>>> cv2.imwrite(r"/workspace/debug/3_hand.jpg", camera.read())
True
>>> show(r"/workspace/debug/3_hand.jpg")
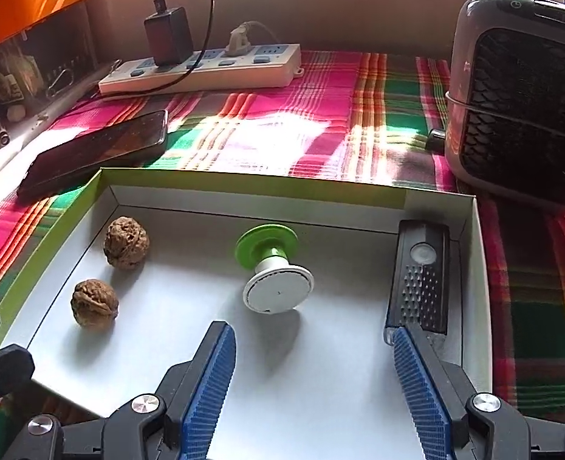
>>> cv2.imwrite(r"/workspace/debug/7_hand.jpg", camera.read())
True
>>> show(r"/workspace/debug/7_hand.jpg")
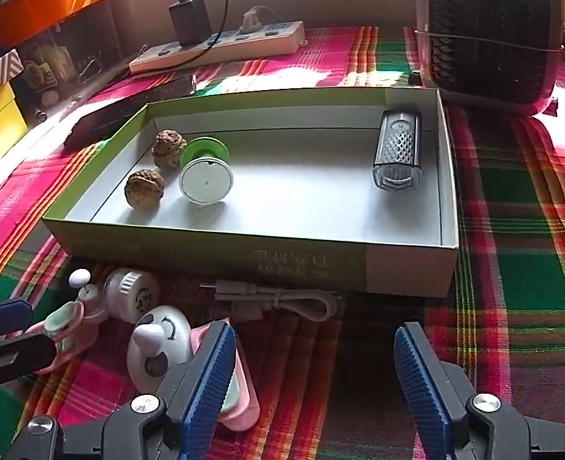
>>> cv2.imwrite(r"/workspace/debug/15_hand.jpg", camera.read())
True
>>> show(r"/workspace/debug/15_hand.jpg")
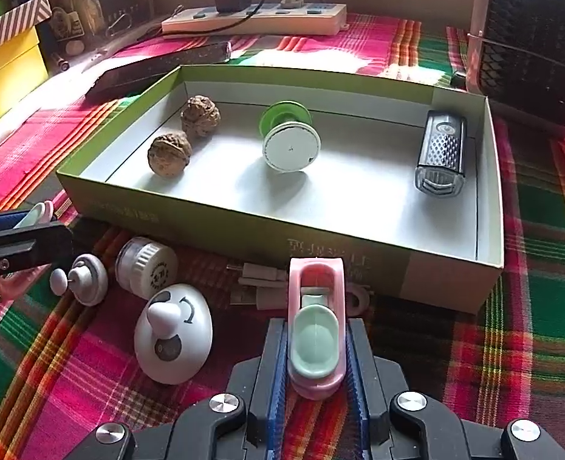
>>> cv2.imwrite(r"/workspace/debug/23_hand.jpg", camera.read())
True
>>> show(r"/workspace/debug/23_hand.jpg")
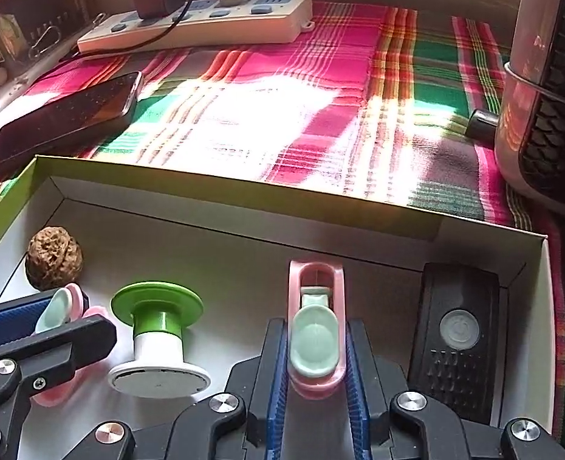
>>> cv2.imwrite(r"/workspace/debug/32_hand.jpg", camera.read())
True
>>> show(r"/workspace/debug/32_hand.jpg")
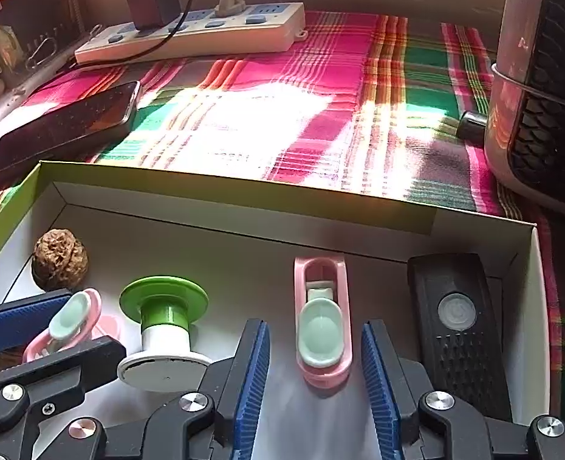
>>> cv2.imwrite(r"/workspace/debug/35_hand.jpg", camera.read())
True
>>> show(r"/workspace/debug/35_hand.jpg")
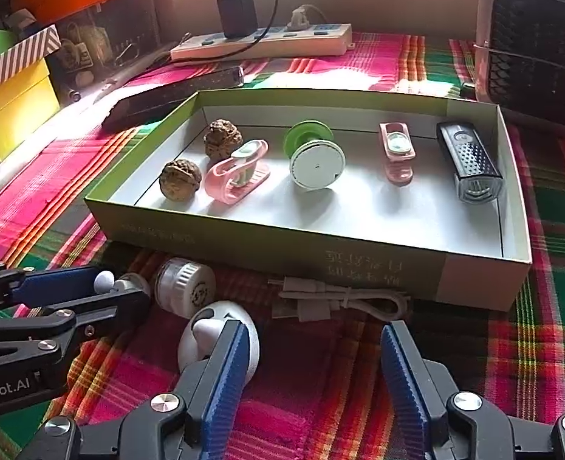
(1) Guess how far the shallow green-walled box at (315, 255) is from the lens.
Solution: roughly 164 mm
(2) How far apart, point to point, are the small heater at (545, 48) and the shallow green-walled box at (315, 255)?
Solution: roughly 233 mm
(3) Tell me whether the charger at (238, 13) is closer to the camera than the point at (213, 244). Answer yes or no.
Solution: no
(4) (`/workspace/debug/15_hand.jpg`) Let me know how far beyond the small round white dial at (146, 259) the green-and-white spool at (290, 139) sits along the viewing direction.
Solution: roughly 51 mm
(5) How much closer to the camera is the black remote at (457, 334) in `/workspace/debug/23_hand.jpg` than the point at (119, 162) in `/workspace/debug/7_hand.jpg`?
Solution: 177 mm
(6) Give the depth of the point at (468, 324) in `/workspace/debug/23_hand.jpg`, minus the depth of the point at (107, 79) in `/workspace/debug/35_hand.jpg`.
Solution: -440 mm
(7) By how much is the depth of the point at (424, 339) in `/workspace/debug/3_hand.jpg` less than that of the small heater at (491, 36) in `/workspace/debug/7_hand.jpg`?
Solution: 116 mm
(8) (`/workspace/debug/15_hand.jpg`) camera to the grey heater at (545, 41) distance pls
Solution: roughly 191 mm
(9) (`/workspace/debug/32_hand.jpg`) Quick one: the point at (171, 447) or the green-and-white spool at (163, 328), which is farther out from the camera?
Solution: the green-and-white spool at (163, 328)
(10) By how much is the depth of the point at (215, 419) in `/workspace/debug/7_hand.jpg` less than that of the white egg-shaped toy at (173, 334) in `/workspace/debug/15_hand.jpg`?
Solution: 49 mm
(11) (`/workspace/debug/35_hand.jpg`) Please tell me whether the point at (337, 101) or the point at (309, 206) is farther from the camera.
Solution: the point at (337, 101)
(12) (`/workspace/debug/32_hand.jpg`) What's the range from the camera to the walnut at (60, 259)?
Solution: roughly 146 mm
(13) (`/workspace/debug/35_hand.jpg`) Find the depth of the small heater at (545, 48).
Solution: roughly 201 mm
